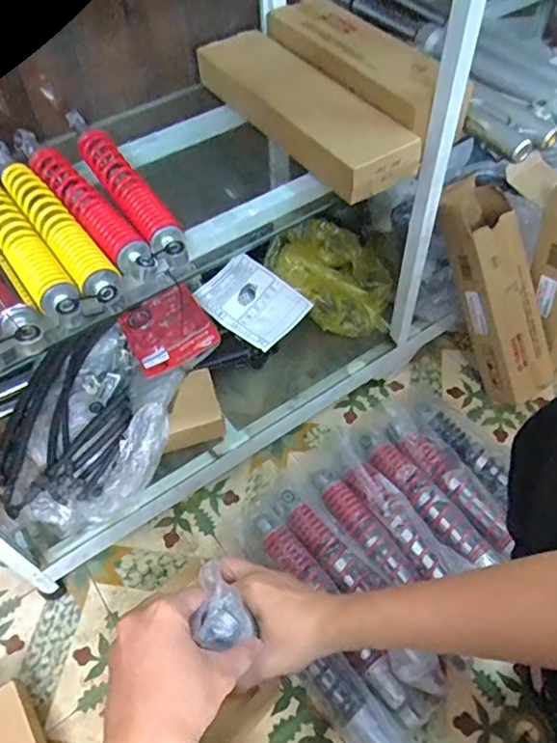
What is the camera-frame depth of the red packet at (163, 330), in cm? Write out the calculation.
Edge pixels: (132, 354), (206, 313)
Physical size across the line of sight ~ 14.6 cm
Size in pixels = sqrt((206 - 132)**2 + (354 - 313)**2) = 85 px
Focal length ~ 560 px
Depth = focal length * physical size / size in pixels = 560 * 14.6 / 85 = 96.2 cm
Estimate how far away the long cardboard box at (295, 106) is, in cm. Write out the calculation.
Edge pixels: (198, 47), (400, 182)
Physical size across the line of sight ~ 33.8 cm
Size in pixels = sqrt((400 - 198)**2 + (182 - 47)**2) = 243 px
Depth = focal length * physical size / size in pixels = 560 * 33.8 / 243 = 77.9 cm
